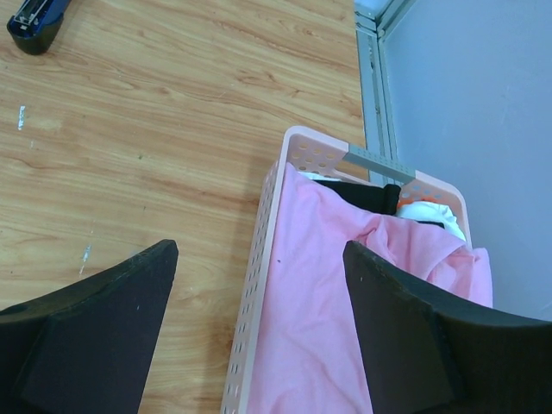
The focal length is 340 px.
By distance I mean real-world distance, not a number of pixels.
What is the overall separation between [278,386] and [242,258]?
12.7 centimetres

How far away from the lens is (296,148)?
320 millimetres

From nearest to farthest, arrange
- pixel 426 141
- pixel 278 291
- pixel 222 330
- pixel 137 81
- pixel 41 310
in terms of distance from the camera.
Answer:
pixel 41 310 < pixel 278 291 < pixel 222 330 < pixel 137 81 < pixel 426 141

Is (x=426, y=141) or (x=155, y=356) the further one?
(x=426, y=141)

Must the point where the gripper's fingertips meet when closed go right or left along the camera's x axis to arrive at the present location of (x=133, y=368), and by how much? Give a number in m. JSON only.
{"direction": "left", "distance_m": 0.038}

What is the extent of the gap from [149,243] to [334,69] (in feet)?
1.178

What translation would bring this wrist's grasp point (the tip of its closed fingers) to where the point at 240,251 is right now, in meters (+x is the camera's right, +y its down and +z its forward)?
(-0.026, 0.026, 0.181)

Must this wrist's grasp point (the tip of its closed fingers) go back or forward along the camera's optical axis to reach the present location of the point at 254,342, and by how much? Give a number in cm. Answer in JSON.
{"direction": "forward", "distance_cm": 7.9}

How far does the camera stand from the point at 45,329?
0.212ft

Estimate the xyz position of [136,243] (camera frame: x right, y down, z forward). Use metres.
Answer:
(-0.122, 0.035, 0.299)

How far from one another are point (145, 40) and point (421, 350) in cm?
42.6

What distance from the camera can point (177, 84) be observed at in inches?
14.95

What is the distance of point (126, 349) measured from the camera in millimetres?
100

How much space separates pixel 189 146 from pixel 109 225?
0.114 m

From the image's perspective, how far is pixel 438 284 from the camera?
26.7 centimetres

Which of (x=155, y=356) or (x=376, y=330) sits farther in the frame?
(x=155, y=356)

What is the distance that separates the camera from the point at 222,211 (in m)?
0.340

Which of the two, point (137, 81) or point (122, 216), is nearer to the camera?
point (122, 216)

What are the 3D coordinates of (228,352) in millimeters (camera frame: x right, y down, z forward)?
(-39, 129, 292)

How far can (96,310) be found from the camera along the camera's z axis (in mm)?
83

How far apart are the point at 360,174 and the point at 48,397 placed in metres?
0.340

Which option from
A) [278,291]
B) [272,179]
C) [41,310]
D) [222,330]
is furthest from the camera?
[272,179]

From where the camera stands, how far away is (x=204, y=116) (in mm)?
377

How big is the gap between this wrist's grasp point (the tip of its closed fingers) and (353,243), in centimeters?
4.1

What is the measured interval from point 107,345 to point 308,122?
0.380 meters

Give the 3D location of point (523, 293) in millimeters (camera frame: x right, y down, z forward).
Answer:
(236, 84, 312)

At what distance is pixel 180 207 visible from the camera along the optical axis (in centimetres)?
32.6
